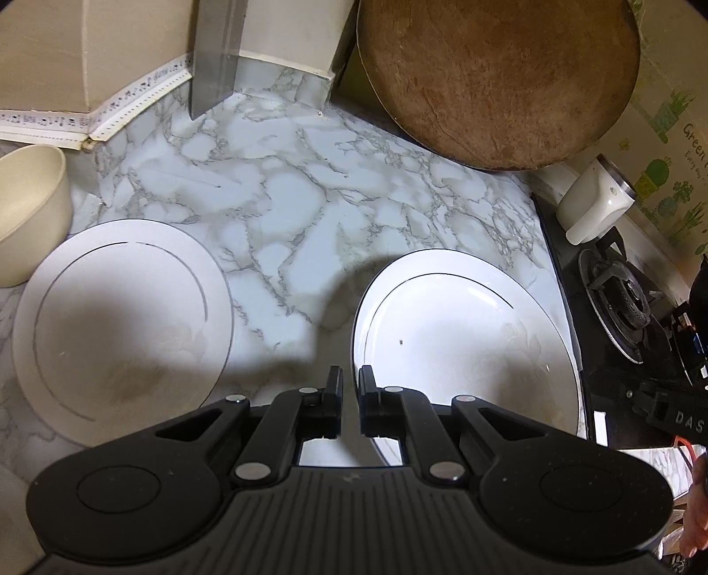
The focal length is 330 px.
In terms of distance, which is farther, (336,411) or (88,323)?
(88,323)

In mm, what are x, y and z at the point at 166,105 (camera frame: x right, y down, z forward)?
(-181, -186, 251)

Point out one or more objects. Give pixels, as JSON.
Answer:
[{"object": "wall sticker", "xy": [695, 137]}]

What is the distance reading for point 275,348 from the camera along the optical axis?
20.4 centimetres

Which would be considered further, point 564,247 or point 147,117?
point 564,247

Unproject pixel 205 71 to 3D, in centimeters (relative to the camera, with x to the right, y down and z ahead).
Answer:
(-15.6, -24.1, 27.3)

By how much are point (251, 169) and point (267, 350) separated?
179mm

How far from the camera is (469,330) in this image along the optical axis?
228mm

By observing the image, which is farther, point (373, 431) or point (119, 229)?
point (119, 229)

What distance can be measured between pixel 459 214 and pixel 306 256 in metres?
0.202

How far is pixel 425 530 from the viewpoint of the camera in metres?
0.043

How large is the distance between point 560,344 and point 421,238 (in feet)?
0.531

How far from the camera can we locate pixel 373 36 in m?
0.287

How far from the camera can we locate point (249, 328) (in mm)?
206

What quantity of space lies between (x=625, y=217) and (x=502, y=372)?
65.0 centimetres

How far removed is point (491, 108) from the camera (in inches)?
13.70

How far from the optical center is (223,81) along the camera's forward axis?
31.9 centimetres

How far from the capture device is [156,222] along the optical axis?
20.4 centimetres
